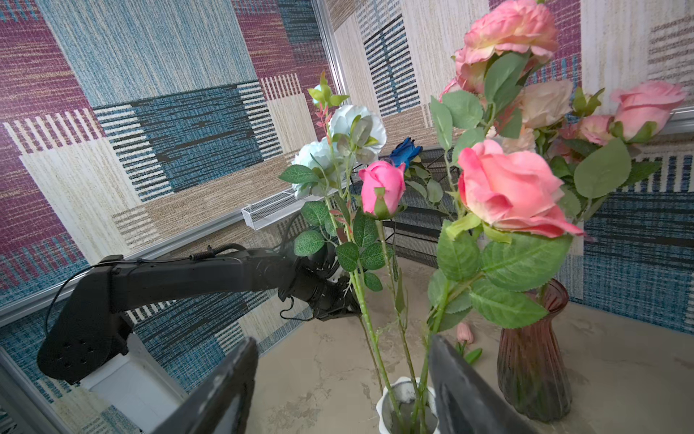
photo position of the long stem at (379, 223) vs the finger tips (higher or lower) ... higher
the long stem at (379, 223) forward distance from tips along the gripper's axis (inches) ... 7
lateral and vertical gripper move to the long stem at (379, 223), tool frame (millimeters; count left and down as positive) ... [-38, 40]
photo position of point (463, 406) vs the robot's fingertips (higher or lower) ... lower
